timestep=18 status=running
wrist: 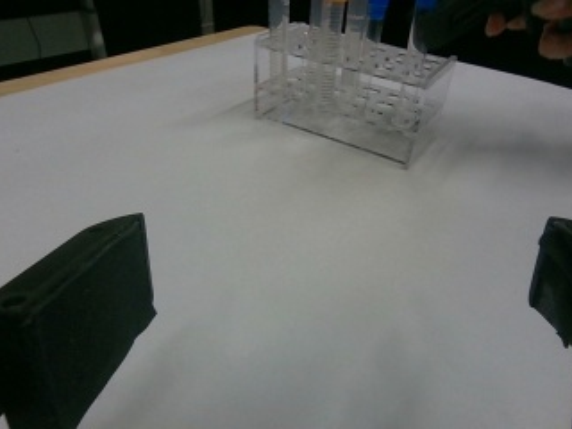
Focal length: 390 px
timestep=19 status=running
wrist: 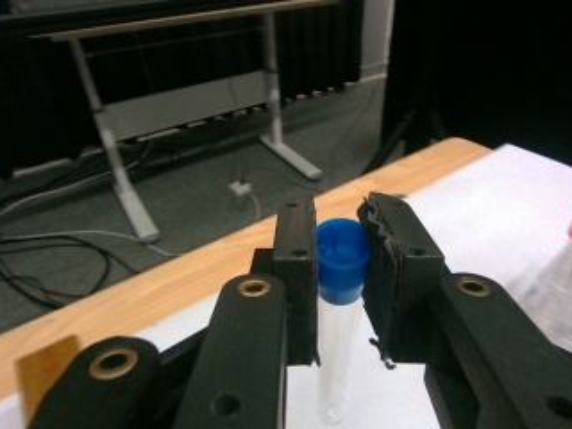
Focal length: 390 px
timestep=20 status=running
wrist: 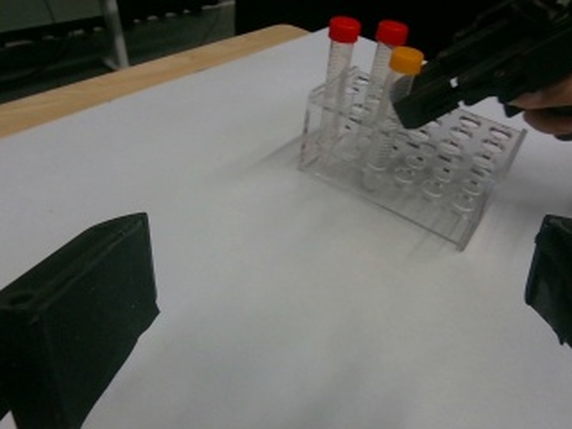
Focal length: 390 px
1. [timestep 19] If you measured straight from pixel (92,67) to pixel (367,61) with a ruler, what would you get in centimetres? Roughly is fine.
179
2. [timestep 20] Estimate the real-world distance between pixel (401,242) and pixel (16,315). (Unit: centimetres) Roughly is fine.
27
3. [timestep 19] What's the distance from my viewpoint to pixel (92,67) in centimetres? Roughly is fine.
164
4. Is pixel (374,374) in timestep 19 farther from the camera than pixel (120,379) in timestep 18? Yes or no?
Yes
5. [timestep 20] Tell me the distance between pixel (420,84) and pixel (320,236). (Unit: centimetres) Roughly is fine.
13
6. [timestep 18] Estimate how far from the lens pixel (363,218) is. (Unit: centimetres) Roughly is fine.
26
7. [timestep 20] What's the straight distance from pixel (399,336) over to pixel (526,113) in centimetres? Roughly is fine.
19
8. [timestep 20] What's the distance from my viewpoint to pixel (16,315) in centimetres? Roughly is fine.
6
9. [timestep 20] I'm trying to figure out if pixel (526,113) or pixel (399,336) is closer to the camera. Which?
pixel (399,336)
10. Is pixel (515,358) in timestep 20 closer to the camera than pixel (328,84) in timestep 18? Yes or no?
Yes
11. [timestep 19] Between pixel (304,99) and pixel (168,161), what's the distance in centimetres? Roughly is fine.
103
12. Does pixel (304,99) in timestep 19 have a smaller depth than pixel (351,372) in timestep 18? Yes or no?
No
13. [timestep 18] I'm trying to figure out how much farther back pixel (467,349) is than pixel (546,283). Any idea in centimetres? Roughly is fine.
10
